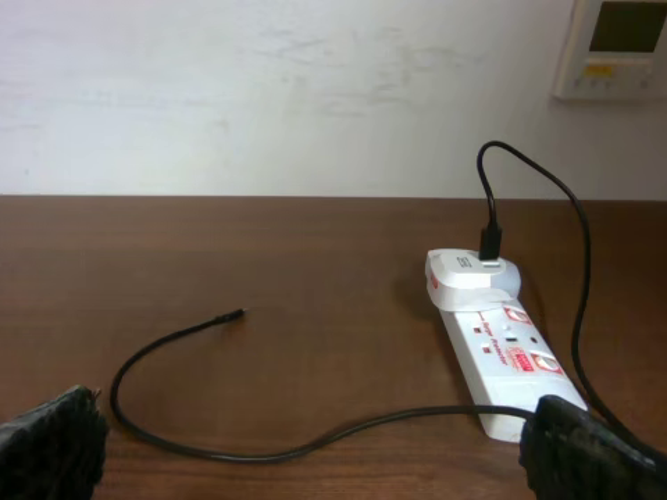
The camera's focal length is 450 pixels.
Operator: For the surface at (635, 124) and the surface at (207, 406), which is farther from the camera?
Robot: Probably the surface at (635, 124).
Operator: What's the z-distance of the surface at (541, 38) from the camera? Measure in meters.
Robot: Depth: 0.545 meters.
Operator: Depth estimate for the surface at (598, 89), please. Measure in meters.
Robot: About 0.572 meters.
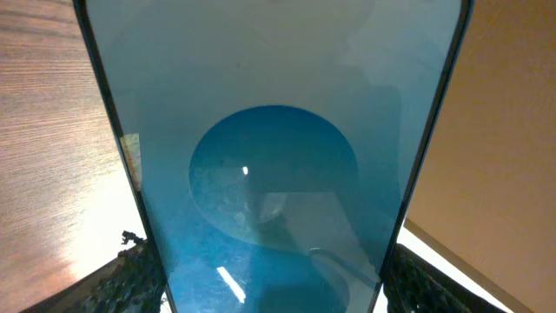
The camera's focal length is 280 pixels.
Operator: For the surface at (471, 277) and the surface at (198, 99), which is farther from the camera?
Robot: Probably the surface at (471, 277).
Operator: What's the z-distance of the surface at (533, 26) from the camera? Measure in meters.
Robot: Depth: 0.575 meters.
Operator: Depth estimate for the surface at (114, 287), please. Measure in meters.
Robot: About 0.069 meters.
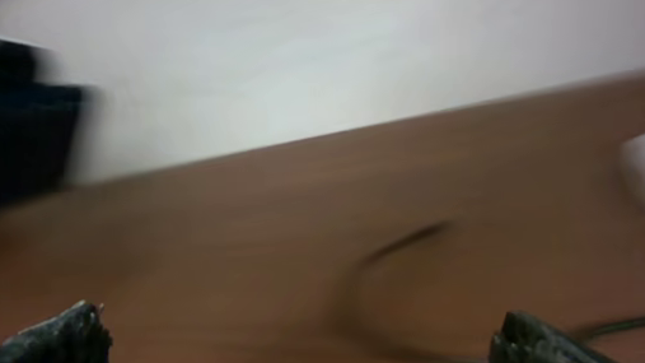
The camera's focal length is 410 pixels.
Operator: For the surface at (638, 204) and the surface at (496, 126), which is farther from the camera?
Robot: Probably the surface at (496, 126).
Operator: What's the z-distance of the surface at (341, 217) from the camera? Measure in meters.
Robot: Depth: 0.455 meters.
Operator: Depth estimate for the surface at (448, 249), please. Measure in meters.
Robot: About 0.358 meters.
